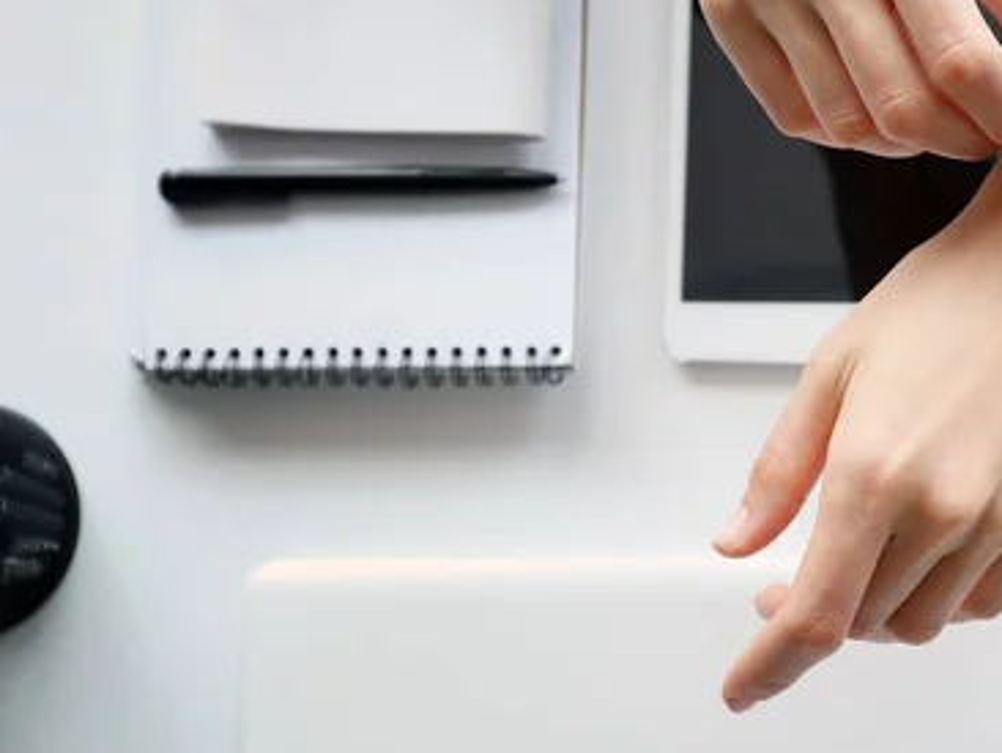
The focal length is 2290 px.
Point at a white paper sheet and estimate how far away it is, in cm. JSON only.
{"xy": [349, 245], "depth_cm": 79.1}
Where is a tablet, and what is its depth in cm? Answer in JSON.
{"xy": [808, 195], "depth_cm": 78.0}
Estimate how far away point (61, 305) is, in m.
0.814
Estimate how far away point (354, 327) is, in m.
0.785
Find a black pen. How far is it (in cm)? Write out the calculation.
Location: (340, 182)
Opposite edges: (160, 184), (557, 176)
Apparent size = sqrt((557 - 160)**2 + (184 - 176)**2) = 397 px
Real size ~ 13.7 cm
Depth = focal length * real size / apparent size = 2290 * 13.7 / 397 = 79.0 cm
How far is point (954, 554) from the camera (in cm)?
61.2
